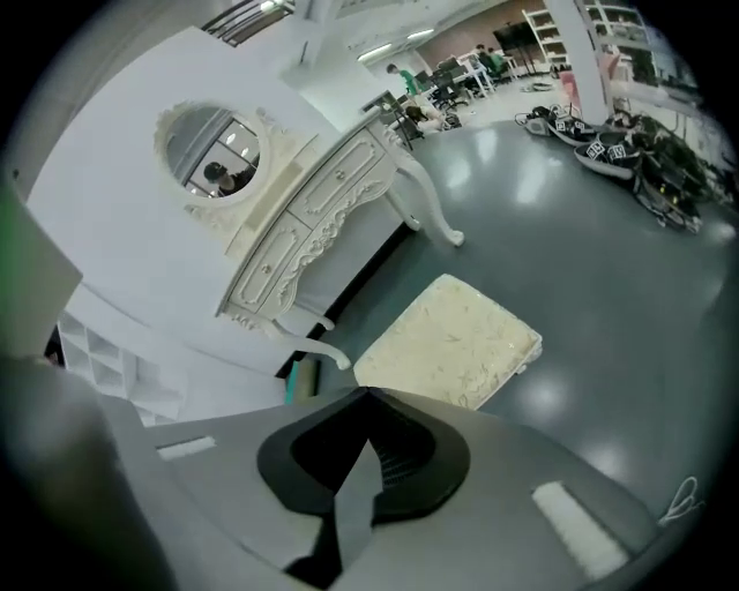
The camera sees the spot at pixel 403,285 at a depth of 102.9 cm.
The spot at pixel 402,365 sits 34.4 cm from the camera.
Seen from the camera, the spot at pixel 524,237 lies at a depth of 66.0 cm.
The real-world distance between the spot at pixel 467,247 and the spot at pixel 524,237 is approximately 30.2 cm.
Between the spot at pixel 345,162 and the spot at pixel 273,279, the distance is 47.4 cm.
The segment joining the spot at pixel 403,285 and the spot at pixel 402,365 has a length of 73.2 cm.
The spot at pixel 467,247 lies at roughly 85.6 cm from the camera.
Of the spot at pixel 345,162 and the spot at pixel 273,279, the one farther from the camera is the spot at pixel 273,279.
